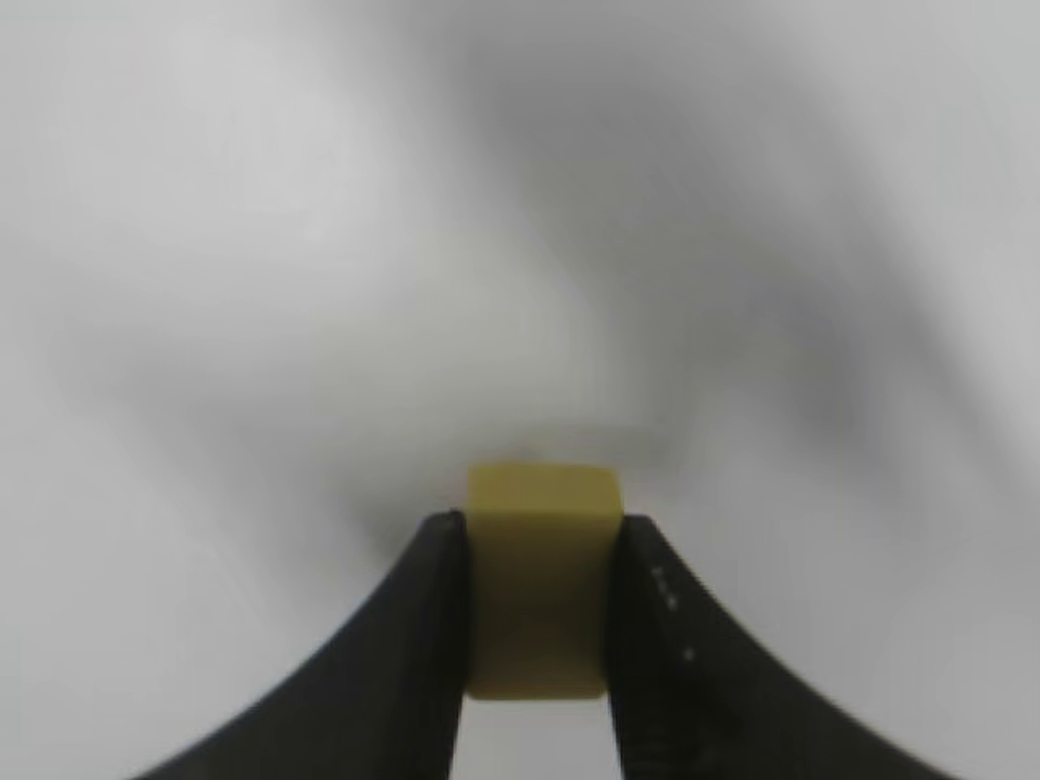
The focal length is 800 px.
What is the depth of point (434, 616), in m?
0.09
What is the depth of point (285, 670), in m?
0.16
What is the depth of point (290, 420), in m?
0.14
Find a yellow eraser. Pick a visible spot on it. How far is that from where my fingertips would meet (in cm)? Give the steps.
Where the fingertips would meet: at (535, 572), depth ~ 12.0 cm
Yellow eraser: at (543, 524), depth ~ 9.7 cm
Forward = object depth - fingertip depth = 9.7 - 12.0 = -2.3 cm
Right of the fingertips ~ 0.1 cm
Down from the fingertips ~ -1.2 cm
Total distance = sqrt(forward**2 + right**2 + down**2) = sqrt((-2.3)**2 + 0.1**2 + (-1.2)**2) = 2.6 cm
